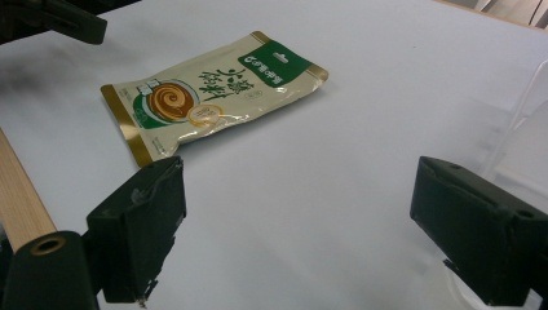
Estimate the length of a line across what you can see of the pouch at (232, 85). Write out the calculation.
Real size: about 18.4 cm
Opposite edges: (119, 127), (306, 59)
Size in pixels = sqrt((306 - 119)^2 + (127 - 59)^2) = 199 px
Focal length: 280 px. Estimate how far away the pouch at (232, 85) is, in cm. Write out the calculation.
Depth = focal length * real size / size in pixels = 280 * 18.4 / 199 = 25.9 cm
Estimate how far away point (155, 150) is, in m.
0.217
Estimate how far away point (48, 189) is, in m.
0.211
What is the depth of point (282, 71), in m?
0.279
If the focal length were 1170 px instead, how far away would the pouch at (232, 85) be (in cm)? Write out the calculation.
Depth = focal length * real size / size in pixels = 1170 * 18.4 / 199 = 108.2 cm
